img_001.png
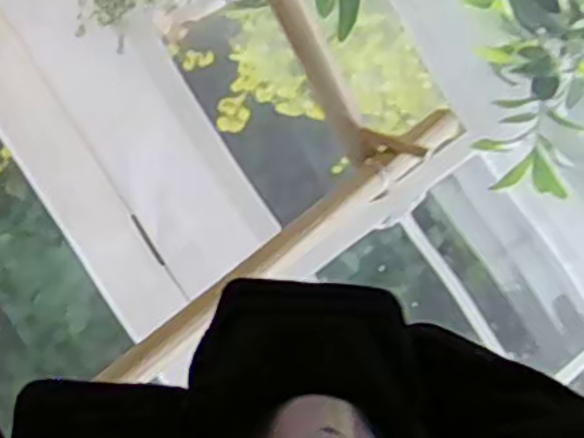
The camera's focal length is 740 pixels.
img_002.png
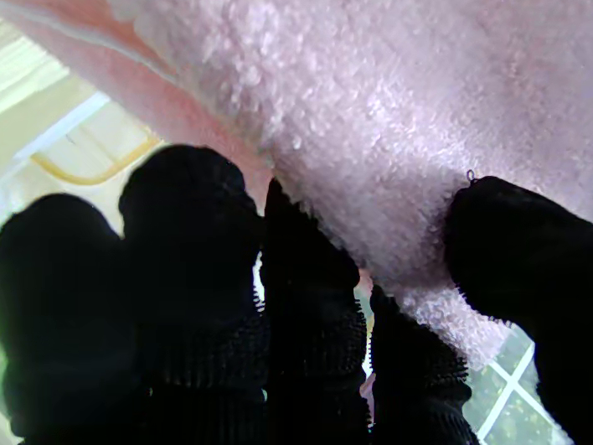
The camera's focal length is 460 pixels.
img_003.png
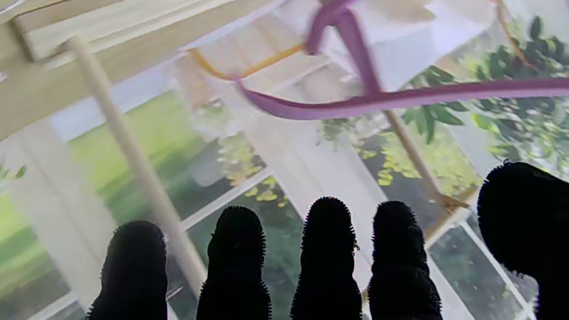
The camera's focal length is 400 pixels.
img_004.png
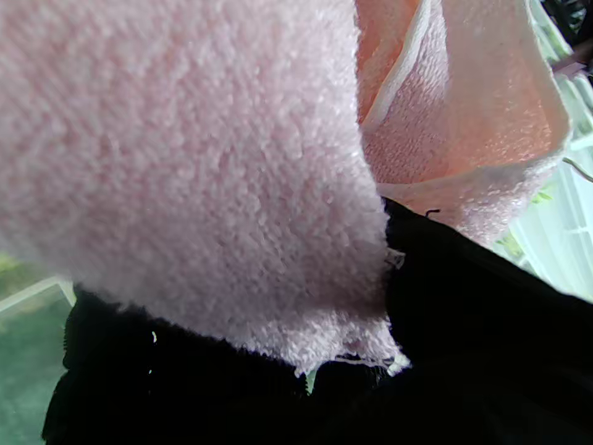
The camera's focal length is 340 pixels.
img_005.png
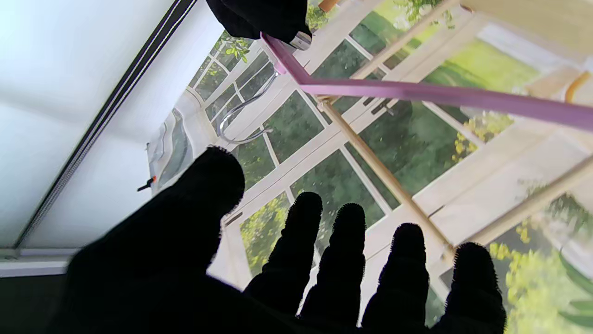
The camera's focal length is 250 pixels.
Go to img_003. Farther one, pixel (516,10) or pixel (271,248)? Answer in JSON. {"value": "pixel (516,10)"}
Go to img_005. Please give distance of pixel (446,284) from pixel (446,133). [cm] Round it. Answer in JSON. {"value_cm": 29}
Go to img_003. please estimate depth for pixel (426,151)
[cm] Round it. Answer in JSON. {"value_cm": 67}
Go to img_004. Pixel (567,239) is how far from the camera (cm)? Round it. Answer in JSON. {"value_cm": 82}
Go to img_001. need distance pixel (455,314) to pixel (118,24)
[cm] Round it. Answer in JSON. {"value_cm": 33}
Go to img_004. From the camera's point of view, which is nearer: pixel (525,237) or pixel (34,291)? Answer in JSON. {"value": "pixel (34,291)"}
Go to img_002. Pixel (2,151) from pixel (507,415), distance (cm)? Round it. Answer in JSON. {"value_cm": 66}
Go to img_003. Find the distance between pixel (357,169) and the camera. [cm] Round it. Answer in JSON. {"value_cm": 63}
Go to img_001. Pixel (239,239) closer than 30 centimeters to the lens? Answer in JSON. {"value": false}
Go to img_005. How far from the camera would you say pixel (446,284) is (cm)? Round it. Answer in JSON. {"value_cm": 44}
